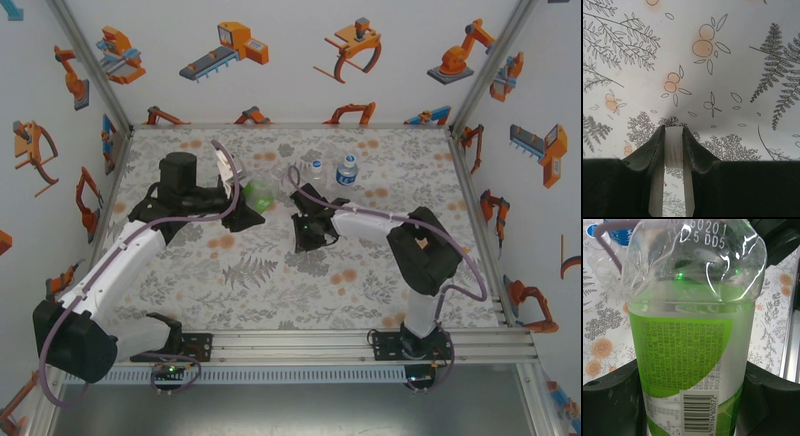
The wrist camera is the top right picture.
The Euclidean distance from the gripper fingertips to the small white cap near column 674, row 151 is 1.8 cm.
